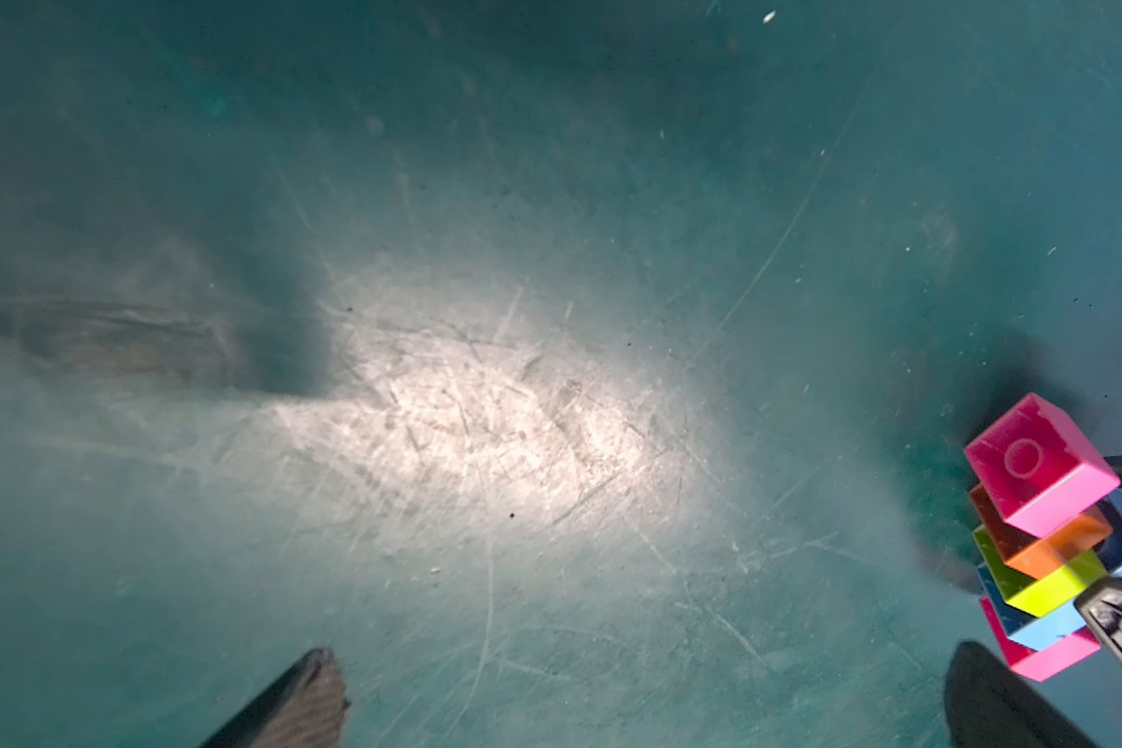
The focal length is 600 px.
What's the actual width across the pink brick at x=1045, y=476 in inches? Approx. 1.4 inches
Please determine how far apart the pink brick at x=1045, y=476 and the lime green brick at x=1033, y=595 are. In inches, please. Approx. 2.0 inches
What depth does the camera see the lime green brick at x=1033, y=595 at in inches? Approx. 8.5 inches
